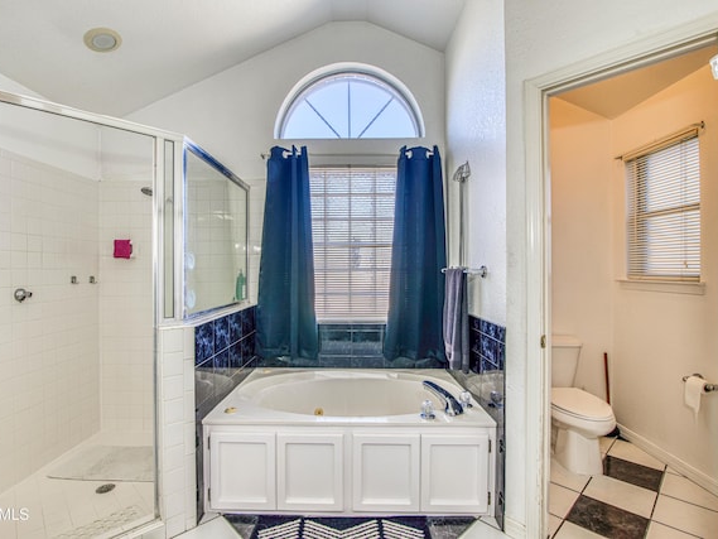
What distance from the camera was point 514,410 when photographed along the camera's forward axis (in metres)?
1.50

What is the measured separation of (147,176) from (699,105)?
10.1 ft

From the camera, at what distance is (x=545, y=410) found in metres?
1.44

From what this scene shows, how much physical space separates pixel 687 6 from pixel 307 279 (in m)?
2.10

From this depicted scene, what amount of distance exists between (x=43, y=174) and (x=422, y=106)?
8.22ft

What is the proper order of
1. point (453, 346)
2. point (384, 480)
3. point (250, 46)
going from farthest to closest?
point (250, 46) → point (453, 346) → point (384, 480)

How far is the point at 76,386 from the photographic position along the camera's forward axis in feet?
6.47

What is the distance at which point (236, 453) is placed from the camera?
5.19ft

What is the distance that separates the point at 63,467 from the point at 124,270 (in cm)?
119

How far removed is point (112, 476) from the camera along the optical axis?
176 cm

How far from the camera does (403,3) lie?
2123mm

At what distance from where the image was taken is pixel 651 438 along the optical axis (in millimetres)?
2207

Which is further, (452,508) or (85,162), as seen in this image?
(85,162)

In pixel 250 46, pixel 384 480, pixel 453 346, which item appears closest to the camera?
pixel 384 480

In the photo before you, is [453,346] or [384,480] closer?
[384,480]

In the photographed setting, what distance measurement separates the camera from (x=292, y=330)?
2.27 m

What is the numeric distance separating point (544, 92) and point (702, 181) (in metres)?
1.24

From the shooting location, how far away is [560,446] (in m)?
2.08

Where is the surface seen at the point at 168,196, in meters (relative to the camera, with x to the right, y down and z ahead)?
(-0.96, -0.37, 1.58)

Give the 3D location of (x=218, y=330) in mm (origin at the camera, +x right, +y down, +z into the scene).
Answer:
(-790, 339, 1787)

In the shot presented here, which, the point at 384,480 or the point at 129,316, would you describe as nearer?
the point at 384,480

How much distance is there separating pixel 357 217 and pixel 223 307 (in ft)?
3.79

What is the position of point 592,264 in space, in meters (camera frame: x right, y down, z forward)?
(1.69, -0.04, 2.45)
